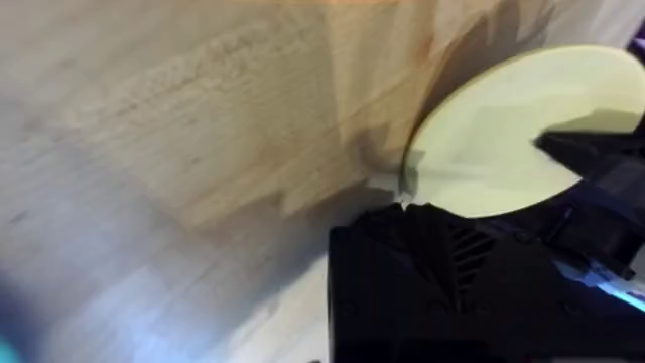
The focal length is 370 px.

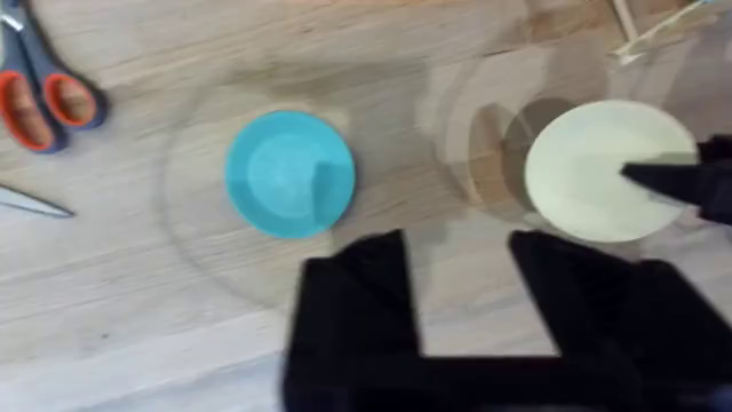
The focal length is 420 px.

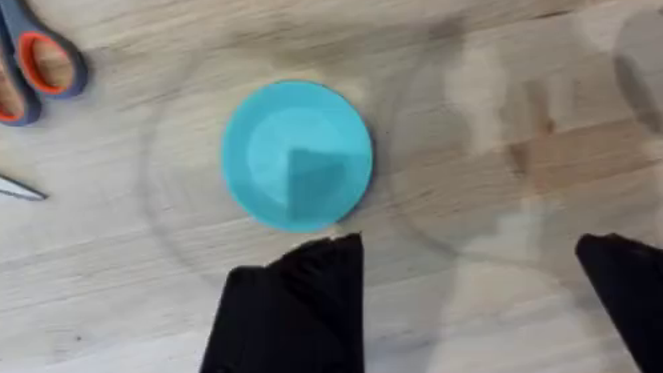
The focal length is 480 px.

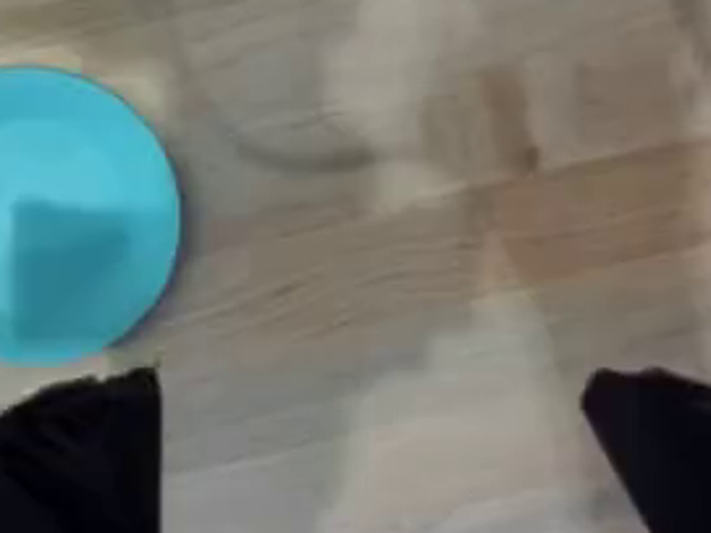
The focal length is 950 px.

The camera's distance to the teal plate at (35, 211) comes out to 35.8 centimeters.
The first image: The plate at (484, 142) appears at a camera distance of 18.2 centimeters.
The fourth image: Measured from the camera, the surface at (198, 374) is 39.1 centimeters away.
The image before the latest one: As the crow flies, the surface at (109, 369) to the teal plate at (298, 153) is 24.1 centimeters.
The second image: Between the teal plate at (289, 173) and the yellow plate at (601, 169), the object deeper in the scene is the teal plate.
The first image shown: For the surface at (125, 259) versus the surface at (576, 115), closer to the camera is the surface at (125, 259).
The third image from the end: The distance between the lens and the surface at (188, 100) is 36.1 centimeters.
